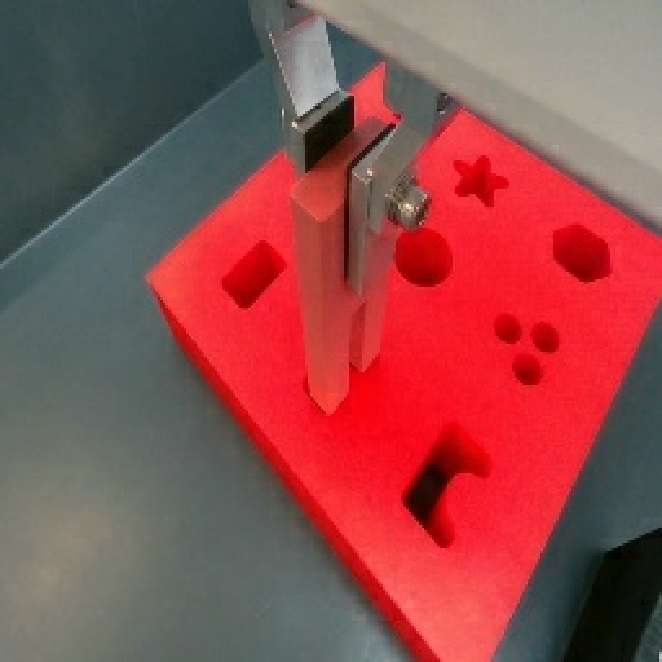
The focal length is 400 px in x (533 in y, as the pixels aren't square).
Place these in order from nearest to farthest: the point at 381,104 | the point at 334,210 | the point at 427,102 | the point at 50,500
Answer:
the point at 427,102
the point at 334,210
the point at 50,500
the point at 381,104

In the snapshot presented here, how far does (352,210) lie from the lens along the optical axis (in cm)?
12.6

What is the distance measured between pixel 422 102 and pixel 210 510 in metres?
0.201

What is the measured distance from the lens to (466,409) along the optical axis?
20.0cm

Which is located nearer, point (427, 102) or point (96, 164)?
point (427, 102)

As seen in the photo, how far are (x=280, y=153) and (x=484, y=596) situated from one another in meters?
0.231

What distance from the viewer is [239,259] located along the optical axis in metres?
0.243

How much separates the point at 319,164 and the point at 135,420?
19.2cm

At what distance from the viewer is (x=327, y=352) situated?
0.166 metres

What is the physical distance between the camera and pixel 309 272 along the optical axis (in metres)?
0.141

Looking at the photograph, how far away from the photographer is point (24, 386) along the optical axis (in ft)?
0.875

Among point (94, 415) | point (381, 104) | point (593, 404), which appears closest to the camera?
point (593, 404)

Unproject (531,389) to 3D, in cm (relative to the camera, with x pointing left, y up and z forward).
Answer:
(-10.6, -2.2, 20.4)

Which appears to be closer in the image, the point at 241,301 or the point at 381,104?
the point at 241,301

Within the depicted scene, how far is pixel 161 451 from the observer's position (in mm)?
247

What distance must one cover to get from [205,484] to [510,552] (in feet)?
0.538

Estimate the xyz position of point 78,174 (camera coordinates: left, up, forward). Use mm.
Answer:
(201, 96, 328)

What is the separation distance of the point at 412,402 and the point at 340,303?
0.070 m

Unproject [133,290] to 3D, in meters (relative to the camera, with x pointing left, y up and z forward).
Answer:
(0.141, 0.022, 0.297)

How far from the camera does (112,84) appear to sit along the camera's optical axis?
0.323m

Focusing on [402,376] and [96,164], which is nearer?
[402,376]

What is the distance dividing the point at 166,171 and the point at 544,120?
34.3 centimetres

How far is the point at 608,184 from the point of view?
6.1 centimetres
